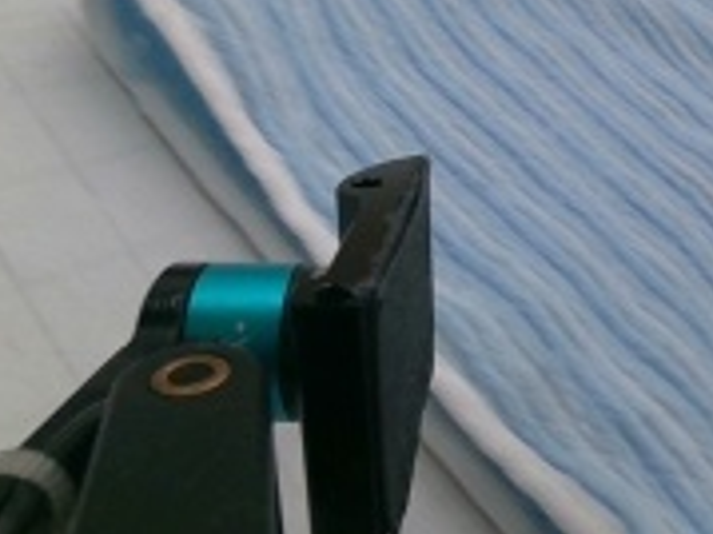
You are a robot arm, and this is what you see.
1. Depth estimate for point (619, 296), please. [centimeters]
19.8 cm
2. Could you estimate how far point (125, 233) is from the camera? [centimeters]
17.7 cm
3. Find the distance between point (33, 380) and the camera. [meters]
0.153 m
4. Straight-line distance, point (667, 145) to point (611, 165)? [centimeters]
2.7 cm
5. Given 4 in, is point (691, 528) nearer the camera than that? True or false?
false
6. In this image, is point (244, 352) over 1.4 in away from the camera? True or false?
true
